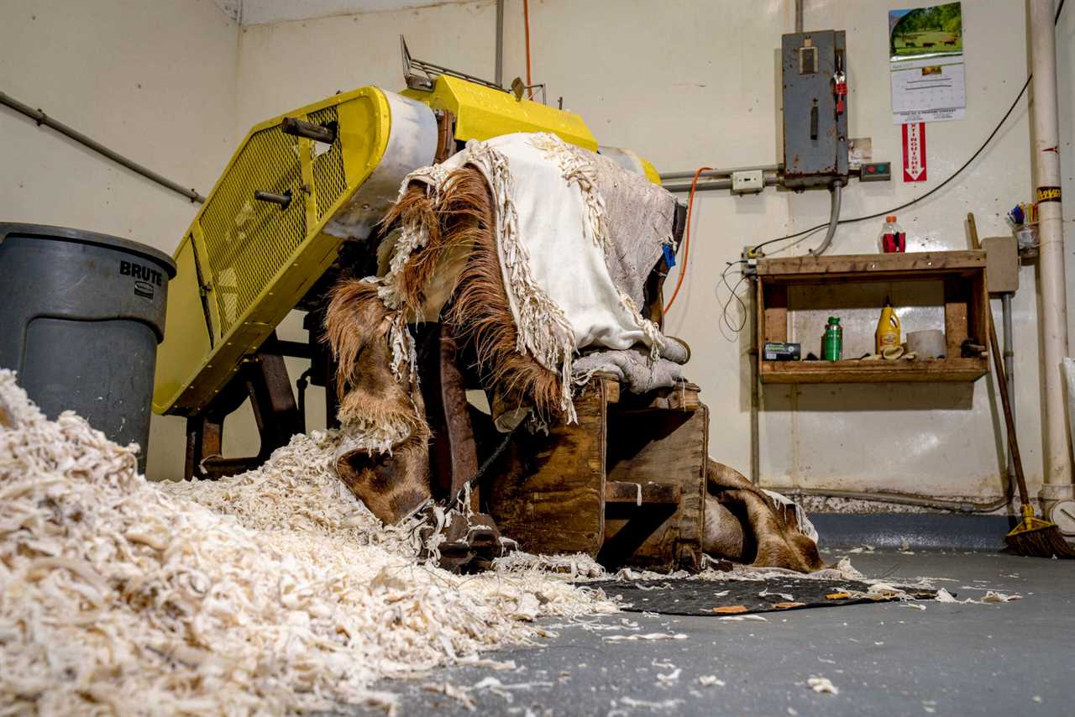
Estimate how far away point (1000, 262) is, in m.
3.44
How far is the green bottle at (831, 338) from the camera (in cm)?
345.5
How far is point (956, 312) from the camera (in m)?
3.49
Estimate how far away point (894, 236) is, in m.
3.52
